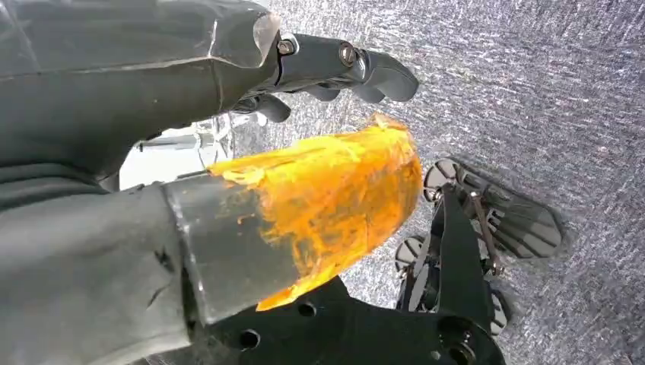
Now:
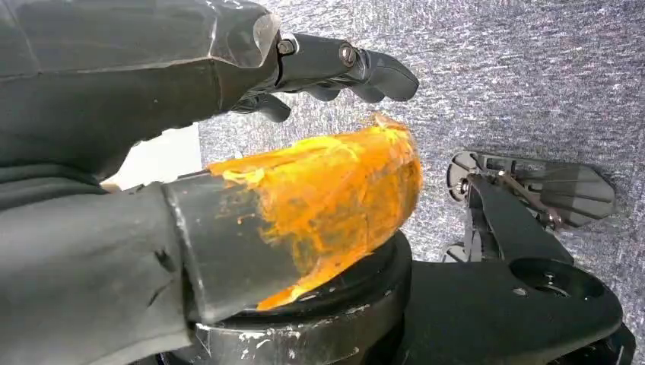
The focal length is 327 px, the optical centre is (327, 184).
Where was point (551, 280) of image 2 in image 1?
[467, 339]
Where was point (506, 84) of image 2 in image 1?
[509, 109]
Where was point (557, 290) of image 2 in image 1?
[468, 349]
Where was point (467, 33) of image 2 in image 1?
[491, 43]
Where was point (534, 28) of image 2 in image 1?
[554, 64]
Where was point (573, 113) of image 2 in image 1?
[556, 159]
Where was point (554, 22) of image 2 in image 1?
[575, 65]
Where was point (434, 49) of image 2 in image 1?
[454, 47]
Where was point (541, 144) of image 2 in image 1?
[518, 177]
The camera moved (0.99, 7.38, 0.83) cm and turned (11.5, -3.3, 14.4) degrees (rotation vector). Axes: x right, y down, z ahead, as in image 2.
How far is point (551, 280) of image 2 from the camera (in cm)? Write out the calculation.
Same point in image 1: (467, 339)
Lens distortion: small
Without the rotation = (467, 339) rotated by (-11.5, 3.3, -14.4) degrees = (557, 384)
Disparity in y = 384 - 280 = 104 px
Pixels from centre = 384 - 184 = 200 px
Depth = (focal length * move down - pixels from centre * move ahead) / disparity = (327 * 7.38 - 200 * 0.83) / 104 = (2413.26 - 166) / 104 = 2247.26 / 104 = 21.6 cm
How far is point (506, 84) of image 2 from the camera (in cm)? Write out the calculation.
Same point in image 1: (509, 109)
Lens distortion: small
Without the rotation = (509, 109) rotated by (-11.5, 3.3, -14.4) degrees = (510, 129)
Disparity in y = 129 - 84 = 45 px
Pixels from centre = 129 - 184 = -55 px
Depth = (focal length * move down - pixels from centre * move ahead) / disparity = (327 * 7.38 - (-55) * 0.83) / 45 = (2413.26 - (-45.65)) / 45 = 2458.91 / 45 = 54.6 cm
